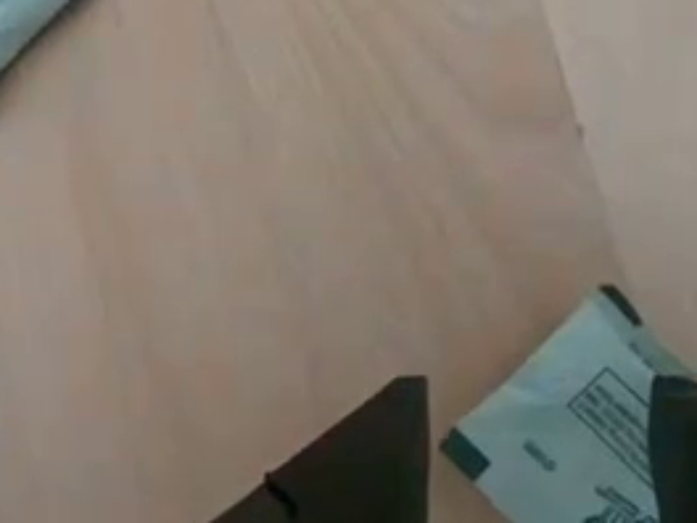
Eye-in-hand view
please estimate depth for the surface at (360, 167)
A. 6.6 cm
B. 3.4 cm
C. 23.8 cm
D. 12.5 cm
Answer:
D
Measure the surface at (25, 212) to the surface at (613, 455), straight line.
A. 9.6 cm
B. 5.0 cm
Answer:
A
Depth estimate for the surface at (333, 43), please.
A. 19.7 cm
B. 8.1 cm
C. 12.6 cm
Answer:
C
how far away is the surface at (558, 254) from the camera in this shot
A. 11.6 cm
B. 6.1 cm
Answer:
A
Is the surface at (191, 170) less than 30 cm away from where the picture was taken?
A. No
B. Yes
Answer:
B
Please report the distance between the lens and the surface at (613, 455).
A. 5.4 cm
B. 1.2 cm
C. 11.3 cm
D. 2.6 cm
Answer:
C
